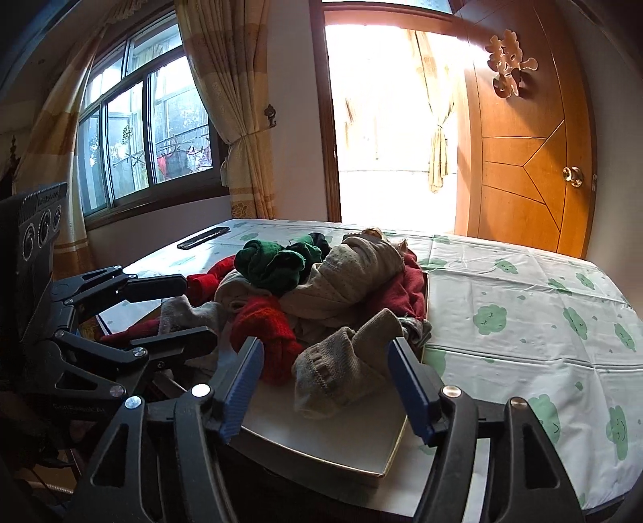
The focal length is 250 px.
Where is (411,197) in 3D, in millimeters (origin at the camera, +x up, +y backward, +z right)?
(1069, -2947, 1109)

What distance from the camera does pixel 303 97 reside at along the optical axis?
111.7 centimetres

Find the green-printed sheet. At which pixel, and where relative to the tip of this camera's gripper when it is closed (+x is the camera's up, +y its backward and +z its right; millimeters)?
[523, 322], offset (-17, -120, 258)

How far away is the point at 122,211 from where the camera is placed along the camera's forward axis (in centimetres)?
137.4

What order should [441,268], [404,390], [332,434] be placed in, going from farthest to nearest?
[441,268] > [332,434] > [404,390]

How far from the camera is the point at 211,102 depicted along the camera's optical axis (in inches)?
40.08

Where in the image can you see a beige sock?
(342,370)

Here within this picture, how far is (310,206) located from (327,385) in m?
1.37

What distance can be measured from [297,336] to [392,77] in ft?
11.02

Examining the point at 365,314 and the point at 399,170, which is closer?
the point at 365,314

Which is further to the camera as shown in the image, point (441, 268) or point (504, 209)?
point (504, 209)

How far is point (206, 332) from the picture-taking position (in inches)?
6.72

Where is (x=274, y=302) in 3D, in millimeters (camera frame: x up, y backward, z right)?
(-19, -220, -44)

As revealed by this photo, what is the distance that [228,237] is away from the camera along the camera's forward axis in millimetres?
661

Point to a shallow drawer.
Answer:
(386, 469)

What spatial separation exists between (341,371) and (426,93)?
3504 mm

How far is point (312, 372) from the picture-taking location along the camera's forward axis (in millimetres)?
157

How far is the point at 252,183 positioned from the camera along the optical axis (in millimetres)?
1244

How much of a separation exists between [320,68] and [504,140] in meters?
1.04

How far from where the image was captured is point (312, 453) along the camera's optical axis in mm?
140
